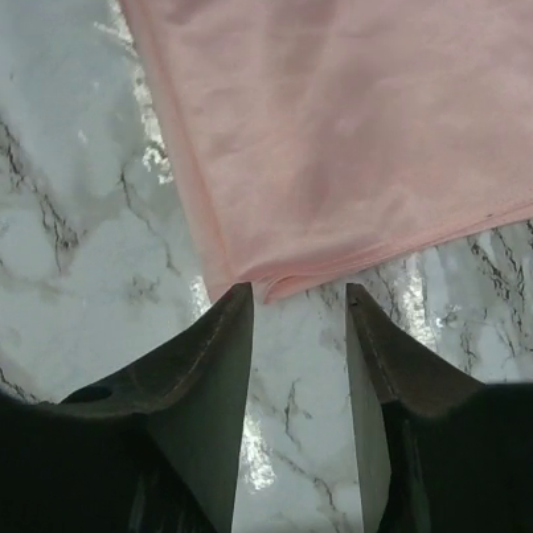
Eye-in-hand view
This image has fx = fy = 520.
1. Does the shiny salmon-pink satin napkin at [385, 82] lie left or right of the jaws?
right
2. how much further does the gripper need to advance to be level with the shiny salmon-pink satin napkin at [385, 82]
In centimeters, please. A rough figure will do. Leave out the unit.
11
